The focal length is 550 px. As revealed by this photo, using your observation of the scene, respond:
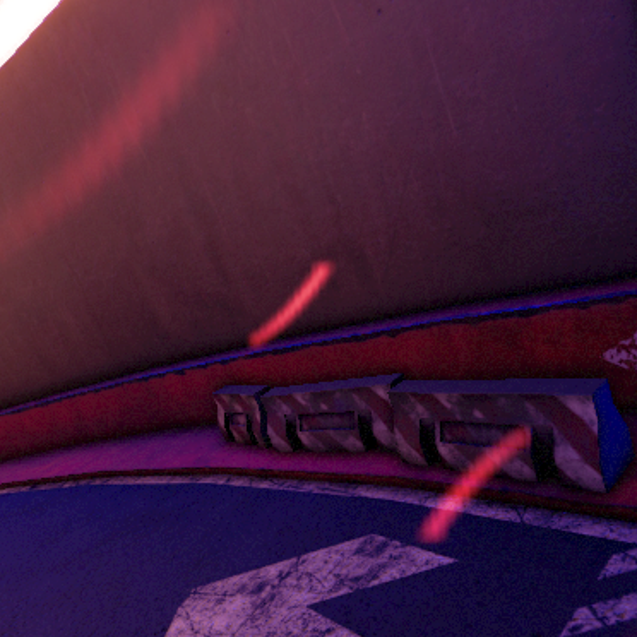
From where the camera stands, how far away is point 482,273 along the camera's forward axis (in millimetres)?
6883

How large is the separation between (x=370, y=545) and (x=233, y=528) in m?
2.21

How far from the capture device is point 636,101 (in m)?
5.05

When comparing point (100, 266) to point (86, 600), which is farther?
point (100, 266)

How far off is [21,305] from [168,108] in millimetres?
7283

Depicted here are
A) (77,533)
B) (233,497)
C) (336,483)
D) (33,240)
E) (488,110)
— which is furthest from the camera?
(33,240)

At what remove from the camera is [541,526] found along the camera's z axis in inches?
175

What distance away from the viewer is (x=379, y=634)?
400 cm

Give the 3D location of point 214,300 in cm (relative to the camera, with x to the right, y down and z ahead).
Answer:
(-190, -27, 1064)

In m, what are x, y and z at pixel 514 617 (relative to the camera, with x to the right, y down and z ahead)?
(1.42, 2.16, 3.62)

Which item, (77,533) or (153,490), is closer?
(77,533)

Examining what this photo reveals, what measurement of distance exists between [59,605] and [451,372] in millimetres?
5609

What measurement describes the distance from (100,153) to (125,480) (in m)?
6.06

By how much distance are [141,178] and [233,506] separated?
6287 mm

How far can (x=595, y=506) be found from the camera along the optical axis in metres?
4.26

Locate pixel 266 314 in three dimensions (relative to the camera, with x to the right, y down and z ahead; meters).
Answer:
(-0.89, -0.02, 10.00)

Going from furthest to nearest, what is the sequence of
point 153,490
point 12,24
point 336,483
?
1. point 12,24
2. point 153,490
3. point 336,483

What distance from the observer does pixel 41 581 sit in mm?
7397

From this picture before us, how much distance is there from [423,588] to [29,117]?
11.5 m

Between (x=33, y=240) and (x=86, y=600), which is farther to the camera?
(x=33, y=240)

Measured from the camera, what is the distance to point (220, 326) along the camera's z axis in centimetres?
1082

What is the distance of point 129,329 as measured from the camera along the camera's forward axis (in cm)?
1253

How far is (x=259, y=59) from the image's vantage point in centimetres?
806
